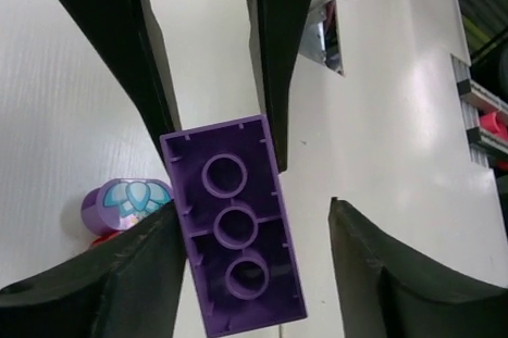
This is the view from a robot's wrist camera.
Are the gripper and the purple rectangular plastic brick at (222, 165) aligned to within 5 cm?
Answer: Yes.
